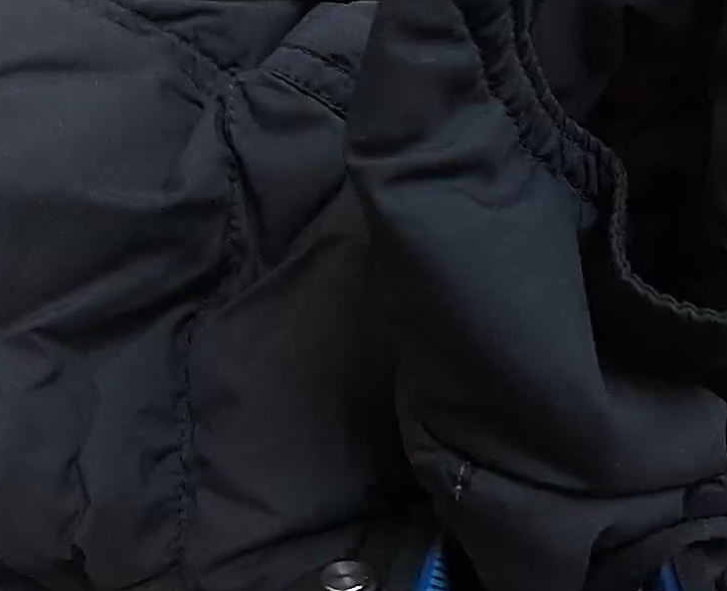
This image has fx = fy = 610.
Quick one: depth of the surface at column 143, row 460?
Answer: ~13.1 cm.
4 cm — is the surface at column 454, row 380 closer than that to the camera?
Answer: No.
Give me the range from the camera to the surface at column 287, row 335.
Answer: ~12.9 cm.
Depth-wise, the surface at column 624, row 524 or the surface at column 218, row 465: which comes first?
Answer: The surface at column 624, row 524.
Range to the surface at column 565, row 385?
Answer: ~7.3 cm.
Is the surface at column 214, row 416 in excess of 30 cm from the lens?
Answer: No.
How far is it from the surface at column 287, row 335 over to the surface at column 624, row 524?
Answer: ~7.7 cm.
